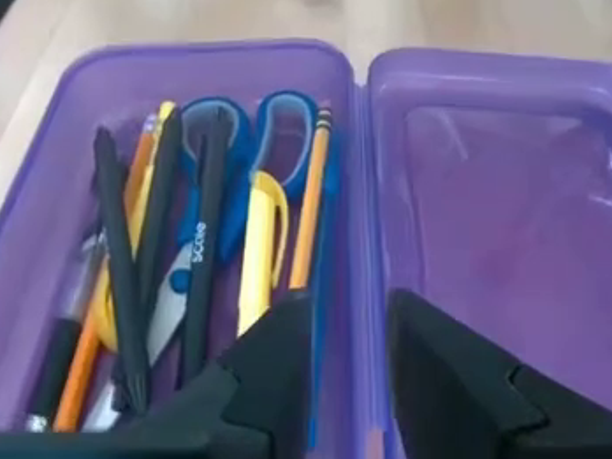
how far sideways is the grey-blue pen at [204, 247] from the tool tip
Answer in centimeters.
Left 4.8 cm

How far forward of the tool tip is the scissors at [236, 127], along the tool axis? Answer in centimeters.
17.6 cm

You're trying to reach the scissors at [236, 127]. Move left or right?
Left

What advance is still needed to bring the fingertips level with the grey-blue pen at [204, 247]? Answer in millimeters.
114 mm

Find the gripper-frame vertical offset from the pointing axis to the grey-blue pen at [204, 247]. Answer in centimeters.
Down 3.1 cm

